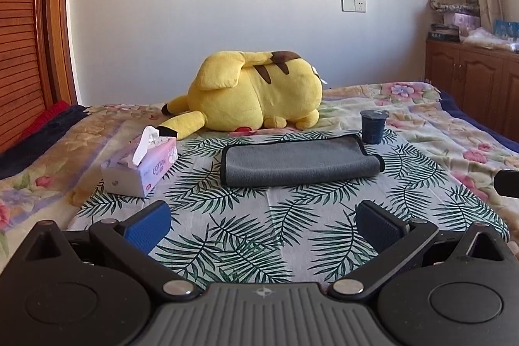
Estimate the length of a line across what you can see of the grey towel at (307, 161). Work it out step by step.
True size ≈ 28.7 cm
Edges: (221, 169), (377, 155)
Size in pixels = √((377 - 221)² + (169 - 155)²) = 157 px
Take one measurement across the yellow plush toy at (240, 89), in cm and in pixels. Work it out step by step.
True size ≈ 21.8 cm
Edges: (237, 51), (243, 127)
Size in pixels = √((243 - 237)² + (127 - 51)²) = 76 px
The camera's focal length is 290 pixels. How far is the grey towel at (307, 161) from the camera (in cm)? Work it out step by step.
Distance = focal length × true size / size in pixels = 290 × 28.7 / 157 = 53.0 cm
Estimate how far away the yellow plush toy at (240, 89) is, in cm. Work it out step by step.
Distance = focal length × true size / size in pixels = 290 × 21.8 / 76 = 83.2 cm
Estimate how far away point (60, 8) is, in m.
1.406
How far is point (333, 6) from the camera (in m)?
1.691
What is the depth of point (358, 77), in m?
1.870
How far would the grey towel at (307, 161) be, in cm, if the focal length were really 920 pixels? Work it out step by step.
Distance = focal length × true size / size in pixels = 920 × 28.7 / 157 = 168.2 cm
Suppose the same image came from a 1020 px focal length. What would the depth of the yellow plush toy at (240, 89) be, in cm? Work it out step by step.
Distance = focal length × true size / size in pixels = 1020 × 21.8 / 76 = 292.6 cm
